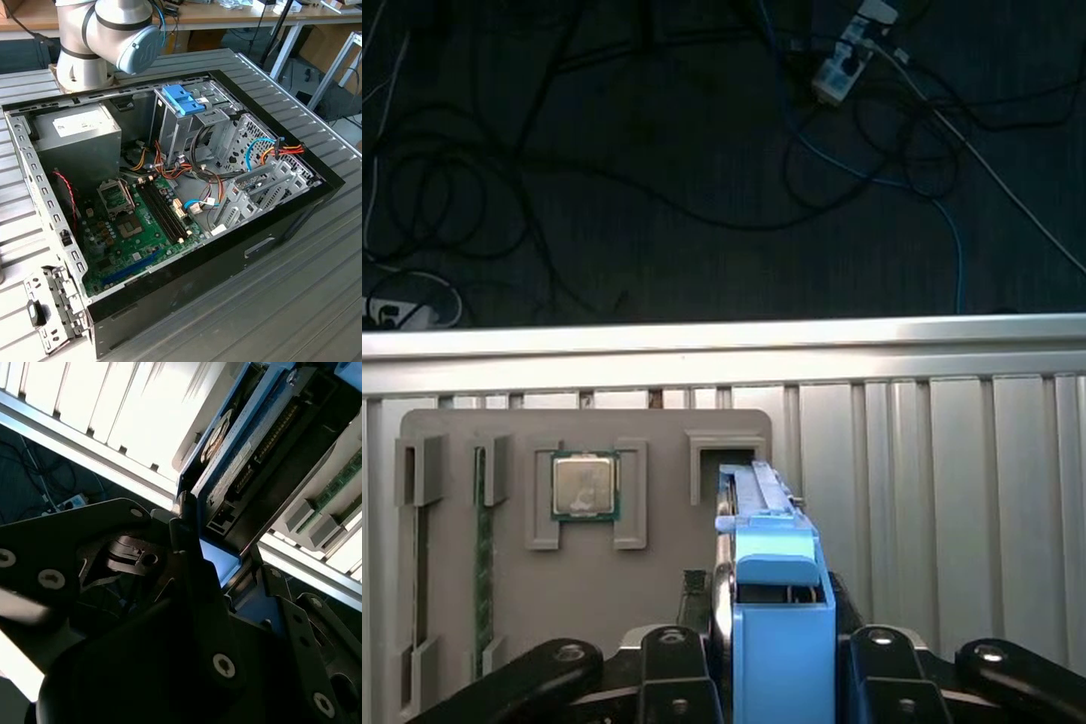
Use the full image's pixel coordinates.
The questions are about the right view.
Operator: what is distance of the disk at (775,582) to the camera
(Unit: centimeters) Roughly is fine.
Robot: 13
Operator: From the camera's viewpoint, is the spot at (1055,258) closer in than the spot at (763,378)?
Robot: No.
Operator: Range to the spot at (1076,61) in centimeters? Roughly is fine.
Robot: 123
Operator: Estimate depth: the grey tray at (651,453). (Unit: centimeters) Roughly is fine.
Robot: 33
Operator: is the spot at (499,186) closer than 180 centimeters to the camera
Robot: Yes.
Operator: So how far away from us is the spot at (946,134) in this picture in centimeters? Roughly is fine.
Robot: 122
